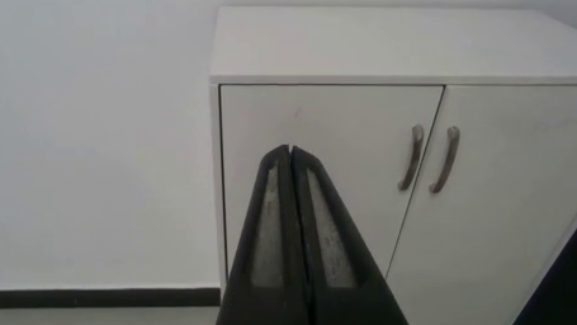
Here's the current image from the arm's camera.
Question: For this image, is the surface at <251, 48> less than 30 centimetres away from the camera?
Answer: no

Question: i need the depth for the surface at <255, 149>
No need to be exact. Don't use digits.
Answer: forty-two centimetres

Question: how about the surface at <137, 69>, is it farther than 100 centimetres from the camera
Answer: no

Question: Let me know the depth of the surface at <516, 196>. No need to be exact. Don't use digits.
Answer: fifty-one centimetres

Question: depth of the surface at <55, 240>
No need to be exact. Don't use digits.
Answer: seventy-nine centimetres

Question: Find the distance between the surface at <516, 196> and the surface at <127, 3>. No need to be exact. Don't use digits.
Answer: fifty-six centimetres

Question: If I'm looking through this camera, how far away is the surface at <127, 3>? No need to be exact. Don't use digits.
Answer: fifty-seven centimetres

